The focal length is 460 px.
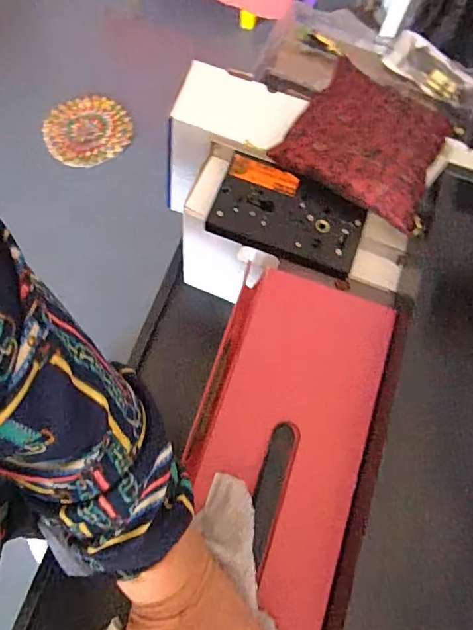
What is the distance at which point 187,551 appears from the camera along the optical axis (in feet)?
1.22

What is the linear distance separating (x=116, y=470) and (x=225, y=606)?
17.6 centimetres

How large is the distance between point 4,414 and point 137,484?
0.374 feet

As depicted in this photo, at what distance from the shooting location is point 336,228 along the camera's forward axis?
540 millimetres

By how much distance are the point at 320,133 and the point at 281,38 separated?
0.40m

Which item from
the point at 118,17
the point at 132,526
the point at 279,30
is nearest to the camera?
the point at 132,526

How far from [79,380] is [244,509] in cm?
24.5

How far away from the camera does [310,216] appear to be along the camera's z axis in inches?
21.26

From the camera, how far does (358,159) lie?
52.2 cm

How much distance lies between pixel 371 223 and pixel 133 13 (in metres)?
1.75

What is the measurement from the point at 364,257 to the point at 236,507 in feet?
1.04

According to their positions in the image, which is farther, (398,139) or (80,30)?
(80,30)

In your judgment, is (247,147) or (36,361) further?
(247,147)

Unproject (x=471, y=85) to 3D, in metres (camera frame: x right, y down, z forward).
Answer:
(0.388, -0.380, 0.767)

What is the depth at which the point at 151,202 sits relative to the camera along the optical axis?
1.46m

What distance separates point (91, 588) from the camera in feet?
2.07

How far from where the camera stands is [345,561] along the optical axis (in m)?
0.41

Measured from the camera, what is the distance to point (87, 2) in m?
1.81

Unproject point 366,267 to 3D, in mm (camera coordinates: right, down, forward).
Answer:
(155, -57, 553)

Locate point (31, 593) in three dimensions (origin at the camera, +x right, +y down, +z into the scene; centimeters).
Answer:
(-27.5, 37.4, 62.2)

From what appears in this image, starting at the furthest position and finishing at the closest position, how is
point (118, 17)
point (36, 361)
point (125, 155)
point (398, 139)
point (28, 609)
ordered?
point (118, 17) > point (125, 155) > point (28, 609) > point (398, 139) > point (36, 361)

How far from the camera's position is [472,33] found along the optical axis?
4.321 feet

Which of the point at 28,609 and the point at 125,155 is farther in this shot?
the point at 125,155
